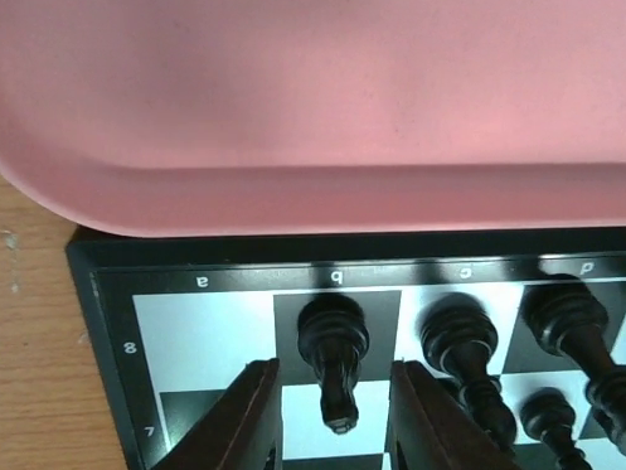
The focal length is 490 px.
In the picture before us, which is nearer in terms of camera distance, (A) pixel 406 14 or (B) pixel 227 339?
(A) pixel 406 14

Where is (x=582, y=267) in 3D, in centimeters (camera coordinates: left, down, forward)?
(-6.8, 0.8, 12.1)

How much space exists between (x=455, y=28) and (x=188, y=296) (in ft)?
0.28

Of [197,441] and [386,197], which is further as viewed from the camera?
[386,197]

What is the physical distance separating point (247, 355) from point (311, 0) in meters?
0.09

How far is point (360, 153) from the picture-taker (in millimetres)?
117

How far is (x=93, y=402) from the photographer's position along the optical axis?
0.16 metres

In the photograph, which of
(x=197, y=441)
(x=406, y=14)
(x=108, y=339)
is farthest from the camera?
(x=108, y=339)

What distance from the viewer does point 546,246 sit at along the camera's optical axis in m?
0.12

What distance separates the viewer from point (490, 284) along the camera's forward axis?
12.2cm

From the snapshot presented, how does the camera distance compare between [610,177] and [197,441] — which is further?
[610,177]

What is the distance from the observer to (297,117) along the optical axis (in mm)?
112

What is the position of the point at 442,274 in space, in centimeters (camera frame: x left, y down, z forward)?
(-3.2, 0.9, 12.0)

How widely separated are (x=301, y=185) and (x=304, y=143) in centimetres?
1.0

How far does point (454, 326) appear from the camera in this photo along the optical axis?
0.399ft

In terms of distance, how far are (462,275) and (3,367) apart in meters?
0.13

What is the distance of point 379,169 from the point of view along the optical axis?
0.391 ft

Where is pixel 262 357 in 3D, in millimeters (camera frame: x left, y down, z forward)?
(13, 32, 131)

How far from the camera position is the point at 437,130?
0.12 meters

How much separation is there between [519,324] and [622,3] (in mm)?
81

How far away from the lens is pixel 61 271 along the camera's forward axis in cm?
13.3

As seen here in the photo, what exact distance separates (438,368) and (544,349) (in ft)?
0.09

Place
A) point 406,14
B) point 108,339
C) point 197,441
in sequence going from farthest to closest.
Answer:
point 108,339
point 406,14
point 197,441
